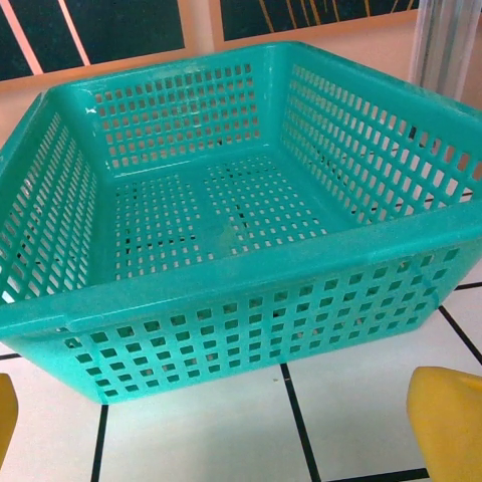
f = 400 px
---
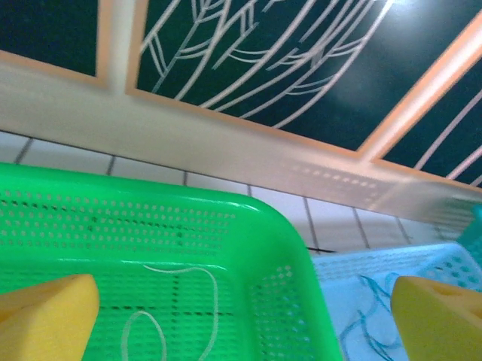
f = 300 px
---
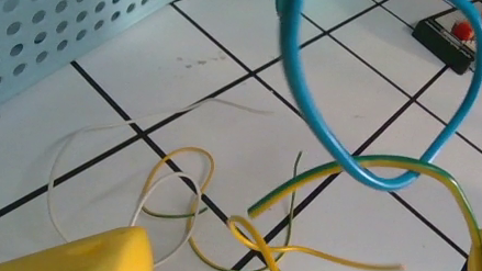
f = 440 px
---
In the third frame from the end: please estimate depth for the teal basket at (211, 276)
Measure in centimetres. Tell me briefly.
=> I'd estimate 12.8 centimeters.
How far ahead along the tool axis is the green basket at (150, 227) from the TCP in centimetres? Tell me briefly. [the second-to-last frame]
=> Roughly 17.4 centimeters.
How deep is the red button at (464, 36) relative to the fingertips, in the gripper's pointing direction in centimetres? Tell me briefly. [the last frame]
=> Roughly 35.0 centimeters.
